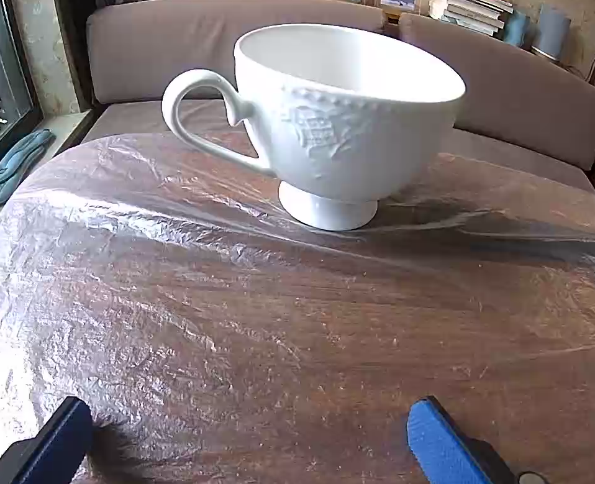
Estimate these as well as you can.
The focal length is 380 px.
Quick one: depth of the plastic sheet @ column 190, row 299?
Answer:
0.130 m
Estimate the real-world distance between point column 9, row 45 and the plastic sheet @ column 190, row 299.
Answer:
1.320 m
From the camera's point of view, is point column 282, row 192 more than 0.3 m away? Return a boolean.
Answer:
false
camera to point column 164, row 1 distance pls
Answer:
0.949 m
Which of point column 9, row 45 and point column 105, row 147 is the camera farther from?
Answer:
point column 9, row 45
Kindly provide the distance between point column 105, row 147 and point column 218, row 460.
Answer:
0.179 m
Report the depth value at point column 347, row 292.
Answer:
0.139 m
